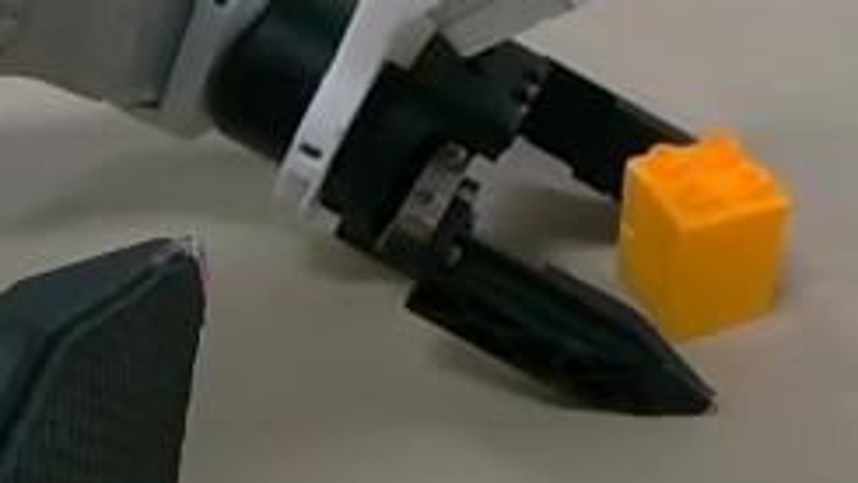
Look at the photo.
- How much is the width of the orange-yellow cube at (702, 208), in cm? Round it.
- About 4 centimeters across.
